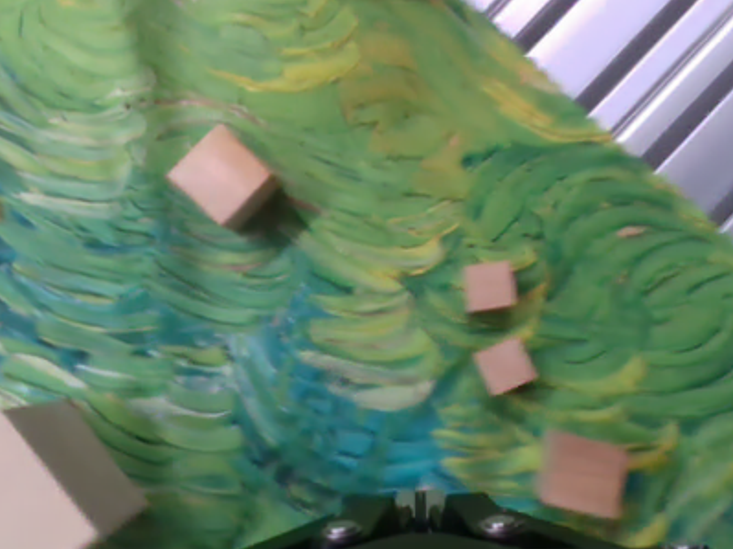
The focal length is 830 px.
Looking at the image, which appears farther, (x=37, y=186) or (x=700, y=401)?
(x=37, y=186)

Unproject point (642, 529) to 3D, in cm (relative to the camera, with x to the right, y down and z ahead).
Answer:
(12.0, 11.1, 35.3)

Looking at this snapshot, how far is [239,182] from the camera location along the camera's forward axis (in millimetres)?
347

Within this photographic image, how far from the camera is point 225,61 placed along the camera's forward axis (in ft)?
1.252

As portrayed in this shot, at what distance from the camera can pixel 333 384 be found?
367mm

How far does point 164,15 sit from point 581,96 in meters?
0.192

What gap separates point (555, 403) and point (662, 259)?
80 millimetres

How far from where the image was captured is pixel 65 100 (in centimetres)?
38.2

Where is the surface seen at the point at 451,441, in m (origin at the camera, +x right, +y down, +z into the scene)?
(0.037, 0.073, 0.360)

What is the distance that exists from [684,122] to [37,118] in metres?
0.290

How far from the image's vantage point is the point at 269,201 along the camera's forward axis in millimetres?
375

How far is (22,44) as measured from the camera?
1.270 ft

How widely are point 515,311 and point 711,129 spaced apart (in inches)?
4.85

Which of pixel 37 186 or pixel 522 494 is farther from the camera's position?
pixel 37 186

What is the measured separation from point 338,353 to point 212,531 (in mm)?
93

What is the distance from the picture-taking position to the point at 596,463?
13.03 inches

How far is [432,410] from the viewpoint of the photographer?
362mm

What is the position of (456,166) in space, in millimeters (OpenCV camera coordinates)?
(41, -49, 372)

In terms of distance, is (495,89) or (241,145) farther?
(495,89)

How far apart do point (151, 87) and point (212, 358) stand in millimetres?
124

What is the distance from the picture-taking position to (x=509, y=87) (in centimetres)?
37.3
